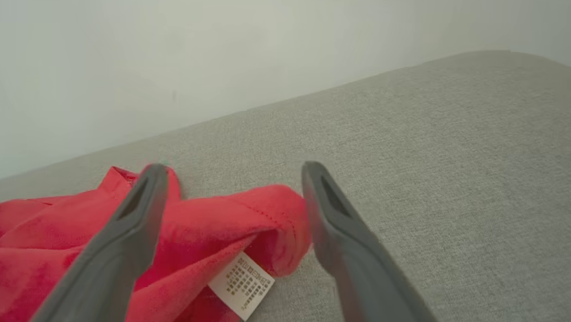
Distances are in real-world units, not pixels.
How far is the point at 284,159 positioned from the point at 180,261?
5.79 inches

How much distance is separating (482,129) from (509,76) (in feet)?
0.401

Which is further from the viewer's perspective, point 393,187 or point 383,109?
point 383,109

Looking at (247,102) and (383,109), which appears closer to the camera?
(383,109)

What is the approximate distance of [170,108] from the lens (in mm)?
563

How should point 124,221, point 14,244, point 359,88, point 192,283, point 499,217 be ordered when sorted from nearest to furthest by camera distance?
point 124,221
point 192,283
point 499,217
point 14,244
point 359,88

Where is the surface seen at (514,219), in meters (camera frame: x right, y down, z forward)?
(0.129, 0.033, 0.199)

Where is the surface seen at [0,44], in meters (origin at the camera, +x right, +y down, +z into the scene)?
(-0.453, -0.187, 0.477)

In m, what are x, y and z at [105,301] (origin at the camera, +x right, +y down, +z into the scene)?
(-0.036, 0.029, 0.063)

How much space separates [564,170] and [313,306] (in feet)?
0.602

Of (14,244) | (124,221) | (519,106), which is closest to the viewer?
(124,221)

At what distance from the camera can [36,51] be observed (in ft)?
1.609

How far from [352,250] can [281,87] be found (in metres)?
0.511

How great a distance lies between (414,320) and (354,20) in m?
0.535

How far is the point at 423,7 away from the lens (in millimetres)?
533

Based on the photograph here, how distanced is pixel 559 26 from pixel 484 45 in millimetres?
124

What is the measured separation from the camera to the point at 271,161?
0.291 m

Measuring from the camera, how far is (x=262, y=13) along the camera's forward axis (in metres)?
0.509

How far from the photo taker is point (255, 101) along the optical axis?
0.575 meters

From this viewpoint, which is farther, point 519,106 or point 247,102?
point 247,102

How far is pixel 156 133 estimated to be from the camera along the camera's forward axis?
0.582m

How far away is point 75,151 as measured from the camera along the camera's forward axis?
0.576m

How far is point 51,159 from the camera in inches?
22.79
